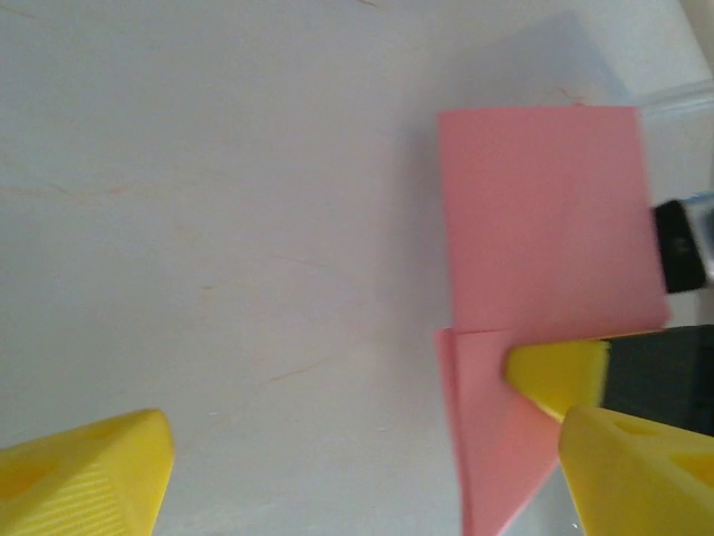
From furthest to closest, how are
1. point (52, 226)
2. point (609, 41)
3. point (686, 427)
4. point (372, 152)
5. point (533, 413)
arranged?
point (609, 41) > point (372, 152) > point (533, 413) > point (686, 427) > point (52, 226)

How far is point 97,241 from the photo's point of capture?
0.132 m

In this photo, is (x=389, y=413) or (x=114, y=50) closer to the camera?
(x=114, y=50)

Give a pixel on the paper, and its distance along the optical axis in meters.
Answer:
(544,229), 0.197 meters

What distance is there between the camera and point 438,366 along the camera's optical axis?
0.240m

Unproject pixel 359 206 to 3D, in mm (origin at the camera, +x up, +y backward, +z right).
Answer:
(28, -200, 1)

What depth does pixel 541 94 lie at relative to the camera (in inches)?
11.96

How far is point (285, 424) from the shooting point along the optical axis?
6.99 inches

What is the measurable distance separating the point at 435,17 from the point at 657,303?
179mm

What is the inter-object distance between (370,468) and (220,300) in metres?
0.113

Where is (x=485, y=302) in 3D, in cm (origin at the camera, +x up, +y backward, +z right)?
(-1.5, -18.8, 5.5)

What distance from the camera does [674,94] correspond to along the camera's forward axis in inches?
19.93

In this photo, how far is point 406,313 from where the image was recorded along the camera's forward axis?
22.2 cm

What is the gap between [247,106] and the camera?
0.533 ft

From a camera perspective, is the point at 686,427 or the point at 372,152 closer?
the point at 686,427

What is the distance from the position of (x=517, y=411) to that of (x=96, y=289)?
0.163 metres

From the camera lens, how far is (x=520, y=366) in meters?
0.180

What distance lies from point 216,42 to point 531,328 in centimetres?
16.8
